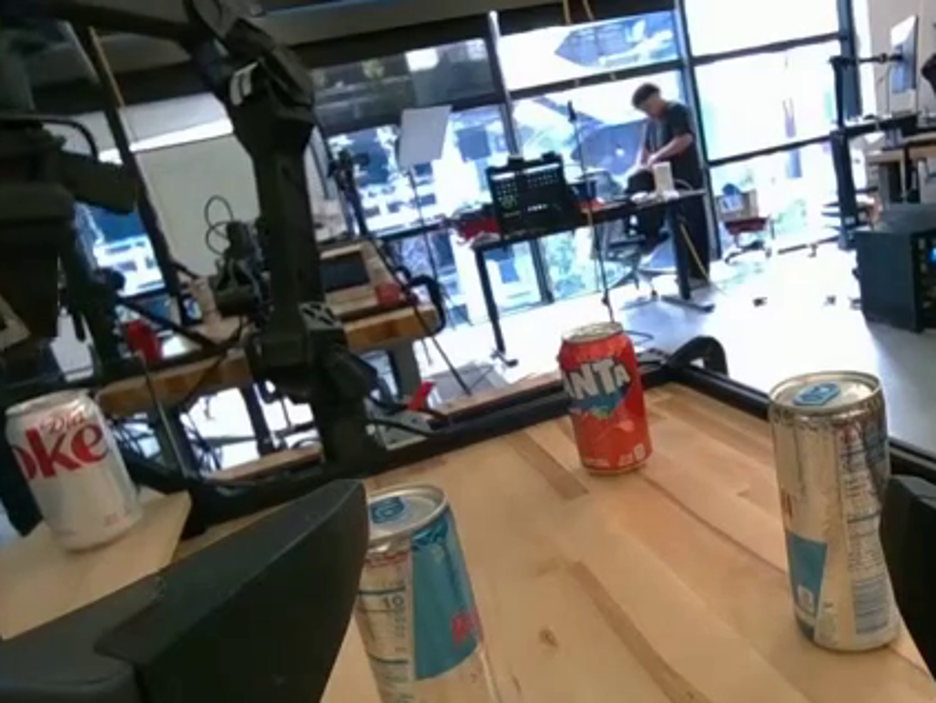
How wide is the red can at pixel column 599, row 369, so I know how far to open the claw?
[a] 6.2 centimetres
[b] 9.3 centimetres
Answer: [a]
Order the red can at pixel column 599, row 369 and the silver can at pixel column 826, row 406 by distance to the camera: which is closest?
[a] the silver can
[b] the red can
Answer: [a]
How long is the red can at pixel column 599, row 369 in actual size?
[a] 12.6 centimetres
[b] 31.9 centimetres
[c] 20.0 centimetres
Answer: [a]
